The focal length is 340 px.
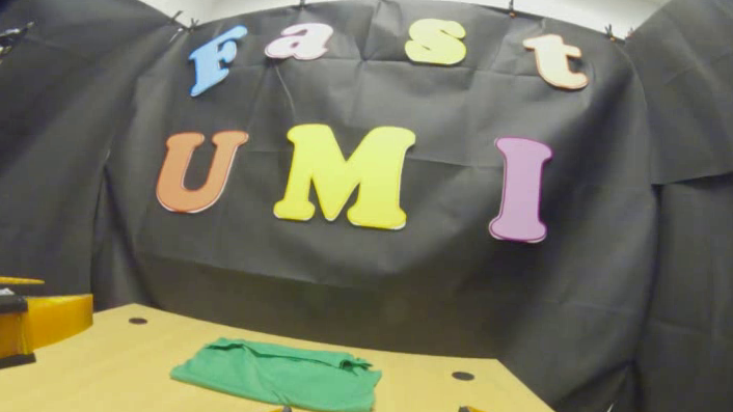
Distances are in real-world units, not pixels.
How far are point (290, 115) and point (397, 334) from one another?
80.2cm

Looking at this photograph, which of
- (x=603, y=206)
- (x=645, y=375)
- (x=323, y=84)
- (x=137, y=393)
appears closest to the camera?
(x=137, y=393)

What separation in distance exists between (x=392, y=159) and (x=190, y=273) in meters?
0.699

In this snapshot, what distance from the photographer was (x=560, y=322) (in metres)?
0.722

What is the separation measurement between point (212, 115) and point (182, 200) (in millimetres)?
354

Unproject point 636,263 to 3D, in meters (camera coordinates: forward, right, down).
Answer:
(0.676, 0.739, 0.132)

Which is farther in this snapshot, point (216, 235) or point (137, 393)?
point (216, 235)

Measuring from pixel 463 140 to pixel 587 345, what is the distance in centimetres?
72.8

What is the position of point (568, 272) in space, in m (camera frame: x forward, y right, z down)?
(0.753, 0.539, 0.177)

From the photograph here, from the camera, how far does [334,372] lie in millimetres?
612

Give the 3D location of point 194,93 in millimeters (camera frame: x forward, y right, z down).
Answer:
(1087, -646, -519)

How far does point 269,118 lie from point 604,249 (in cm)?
108.1

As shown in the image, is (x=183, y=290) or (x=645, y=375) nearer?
(x=645, y=375)

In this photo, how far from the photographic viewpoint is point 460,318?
801 mm

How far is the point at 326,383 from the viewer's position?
548 millimetres

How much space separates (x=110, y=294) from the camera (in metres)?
0.893

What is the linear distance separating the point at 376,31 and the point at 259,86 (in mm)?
466

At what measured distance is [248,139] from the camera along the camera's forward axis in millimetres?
995

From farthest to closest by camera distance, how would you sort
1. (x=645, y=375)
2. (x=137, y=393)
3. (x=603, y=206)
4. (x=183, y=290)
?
1. (x=183, y=290)
2. (x=603, y=206)
3. (x=645, y=375)
4. (x=137, y=393)

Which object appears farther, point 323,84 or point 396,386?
point 323,84

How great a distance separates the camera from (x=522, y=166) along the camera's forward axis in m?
0.813

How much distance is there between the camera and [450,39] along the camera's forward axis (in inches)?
40.22

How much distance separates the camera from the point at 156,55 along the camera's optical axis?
1.118m
